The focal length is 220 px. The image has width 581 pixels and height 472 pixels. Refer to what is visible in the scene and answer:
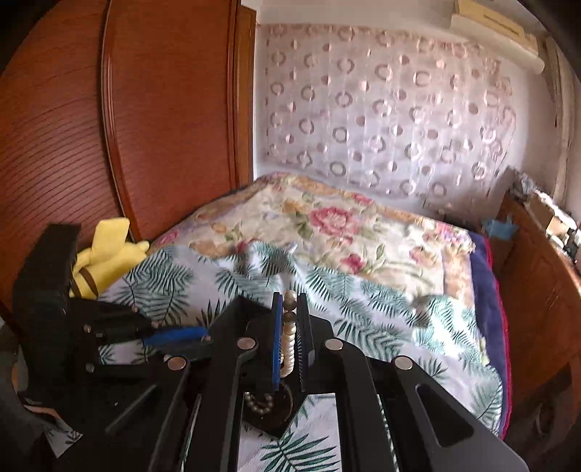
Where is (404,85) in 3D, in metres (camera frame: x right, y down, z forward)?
(0.900, -1.249, 1.247)

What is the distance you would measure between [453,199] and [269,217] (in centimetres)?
159.3

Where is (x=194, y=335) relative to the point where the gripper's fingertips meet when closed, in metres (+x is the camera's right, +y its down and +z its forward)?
(-0.081, 0.040, 0.037)

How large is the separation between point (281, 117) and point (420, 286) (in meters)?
1.87

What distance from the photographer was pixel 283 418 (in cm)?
15.5

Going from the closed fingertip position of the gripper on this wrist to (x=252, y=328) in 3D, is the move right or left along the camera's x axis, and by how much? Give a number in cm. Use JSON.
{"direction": "left", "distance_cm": 1.7}

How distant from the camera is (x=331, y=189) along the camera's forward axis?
132.8cm

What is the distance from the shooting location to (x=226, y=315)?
0.25m

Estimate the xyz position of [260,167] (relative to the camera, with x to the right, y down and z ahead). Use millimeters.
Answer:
(-313, -823, 2284)

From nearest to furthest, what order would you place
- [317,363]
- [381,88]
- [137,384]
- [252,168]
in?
[137,384]
[317,363]
[381,88]
[252,168]

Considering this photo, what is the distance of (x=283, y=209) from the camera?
1.11 meters

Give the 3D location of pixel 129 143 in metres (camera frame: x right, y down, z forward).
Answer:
(-0.613, -0.390, 0.629)

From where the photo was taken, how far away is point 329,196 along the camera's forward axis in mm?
1264

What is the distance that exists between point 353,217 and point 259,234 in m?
0.50

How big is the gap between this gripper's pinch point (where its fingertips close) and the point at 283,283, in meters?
0.51

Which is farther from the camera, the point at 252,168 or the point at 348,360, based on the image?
the point at 252,168

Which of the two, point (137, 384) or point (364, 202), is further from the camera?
point (364, 202)

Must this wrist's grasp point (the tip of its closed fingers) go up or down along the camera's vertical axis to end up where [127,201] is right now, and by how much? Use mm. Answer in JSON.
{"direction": "up", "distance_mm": 212}

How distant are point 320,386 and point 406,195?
2.03 meters

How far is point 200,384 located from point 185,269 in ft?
1.15

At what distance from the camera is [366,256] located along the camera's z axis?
2.805 ft

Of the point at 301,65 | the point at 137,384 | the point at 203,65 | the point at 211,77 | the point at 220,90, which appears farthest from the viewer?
the point at 301,65

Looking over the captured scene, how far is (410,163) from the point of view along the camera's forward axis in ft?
5.21

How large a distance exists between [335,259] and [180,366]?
31.13 inches

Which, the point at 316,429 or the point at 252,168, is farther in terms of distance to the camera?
the point at 252,168

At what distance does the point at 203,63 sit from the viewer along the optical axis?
0.75 meters
